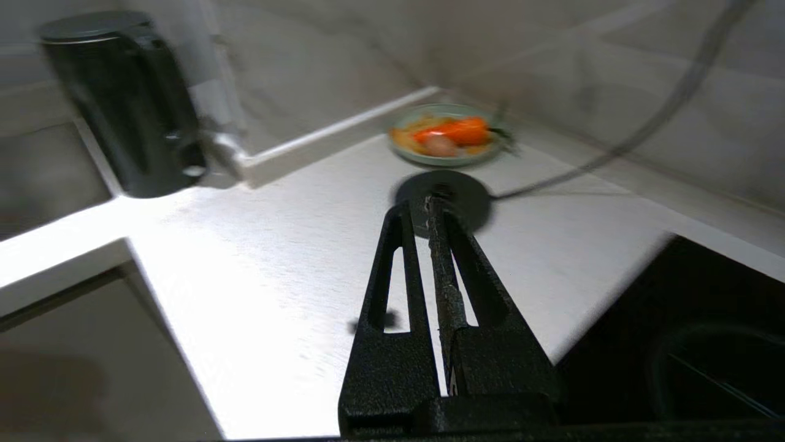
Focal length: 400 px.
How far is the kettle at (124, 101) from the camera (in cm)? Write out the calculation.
Physical size ~ 14.4 cm
Edges: (85, 122), (181, 72)
Size in the image = sqrt((181 - 85)**2 + (122 - 72)**2) = 108 px
Depth = focal length * physical size / size in the image = 400 * 14.4 / 108 = 53.3 cm
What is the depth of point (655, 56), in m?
0.519
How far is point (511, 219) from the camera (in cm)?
53.0
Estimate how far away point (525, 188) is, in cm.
58.0
